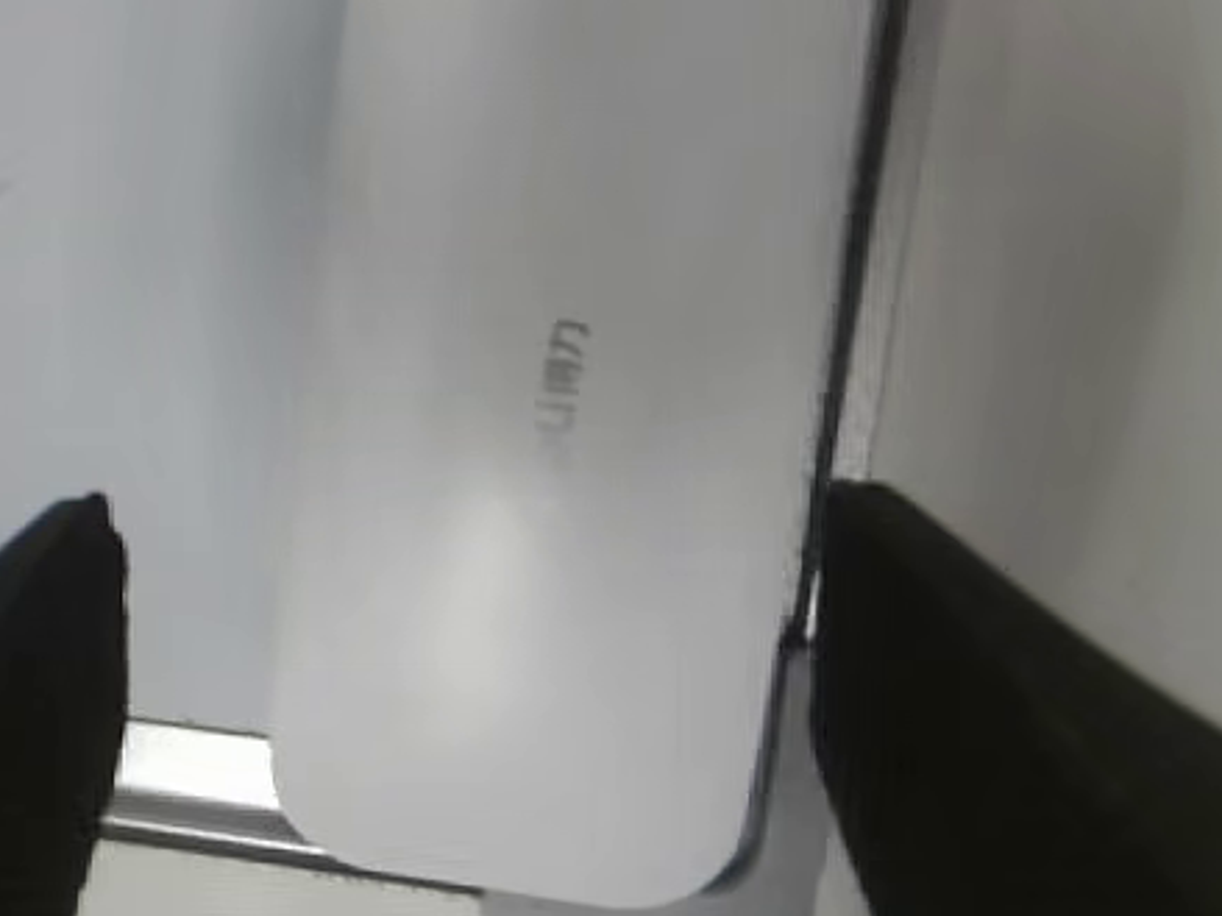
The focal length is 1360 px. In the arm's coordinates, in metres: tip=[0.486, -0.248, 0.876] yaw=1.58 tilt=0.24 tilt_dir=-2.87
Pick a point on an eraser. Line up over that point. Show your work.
Eraser: pixel (552, 352)
Spot straight below the gripper: (478, 449)
Gap right in the picture ≈ 0.009 m
Gap up in the picture ≈ 0.011 m
Picture right, in the arm's axes = (cos(yaw), sin(yaw)) = (cos(1.58), sin(1.58)) = (-0.009, 1.000)
Picture up, in the arm's axes = (-sin(yaw), cos(yaw)) = (-1.000, -0.009)
Move = gap right × picture right + gap up × picture up = 0.009 × (-0.009, 1.000) + 0.011 × (-1.000, -0.009) = (-0.011, 0.009) m
Goal = tip + move = (0.486, -0.248) + (-0.011, 0.009) = (0.475, -0.239) m
Length of the move = √((-0.011)² + 0.009²) = 0.014 m
Lined up before the move (within 0.02 m)? 0.014 < 0.02, so yes
